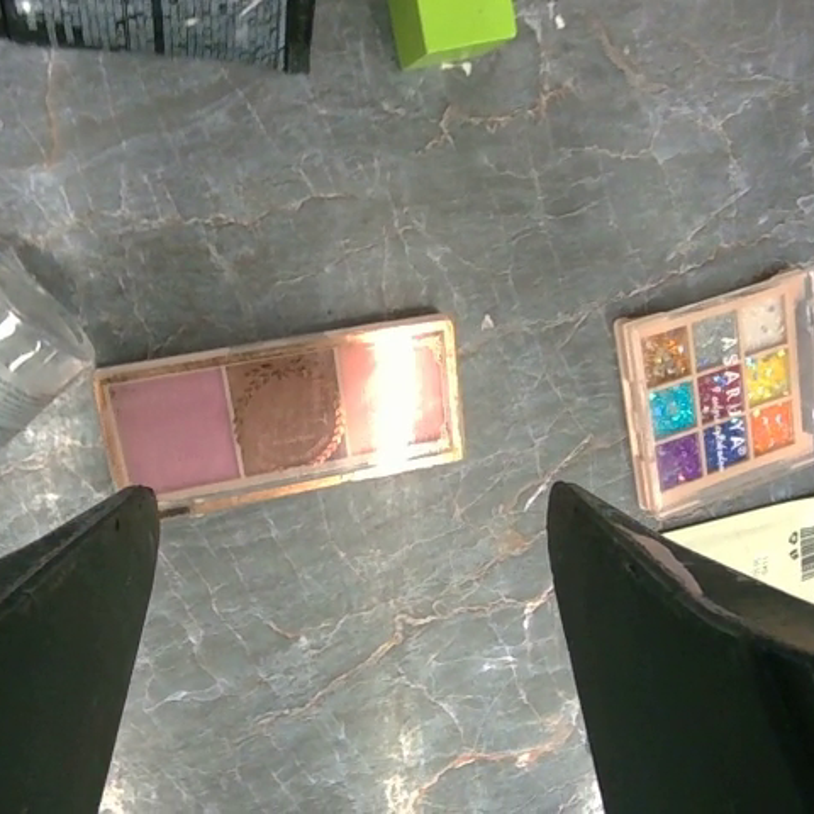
How far ahead of your fingertips is the multicolour palette at (723, 390), counting only the way the gripper faces?
A. 5.5 cm B. 12.4 cm C. 8.3 cm
C.
Gripper needs to go left or right to reach the pink eyeshadow palette at (282, 412)?
A. left B. right
A.
Where is the multicolour palette at (723, 390) left-right relative to the gripper fingers, and how far?
A. left: 12.8 cm B. right: 12.8 cm
B.
By how much should the gripper move forward to bring its tips level with the pink eyeshadow palette at (282, 412)?
A. 2.8 cm B. 5.3 cm
B.
